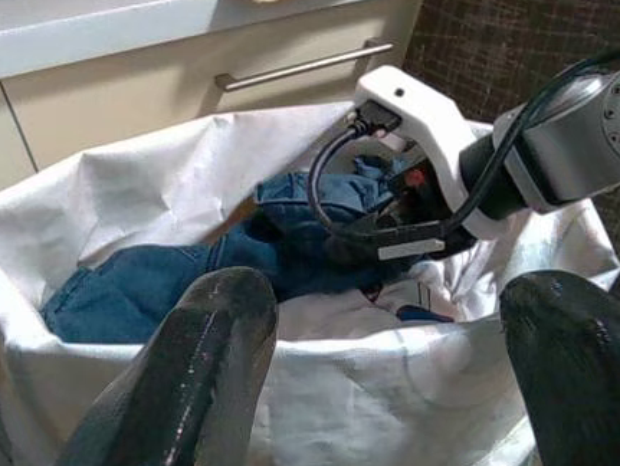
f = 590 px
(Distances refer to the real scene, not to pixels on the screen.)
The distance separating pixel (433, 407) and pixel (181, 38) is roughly 42.7 centimeters.
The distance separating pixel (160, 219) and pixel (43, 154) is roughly 15.0 centimeters.
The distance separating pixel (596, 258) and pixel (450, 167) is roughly 10.7 centimeters.
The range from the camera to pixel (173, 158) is 48.6 centimeters.
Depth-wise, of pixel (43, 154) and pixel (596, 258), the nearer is pixel (596, 258).
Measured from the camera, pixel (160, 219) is 47.6 centimeters away.
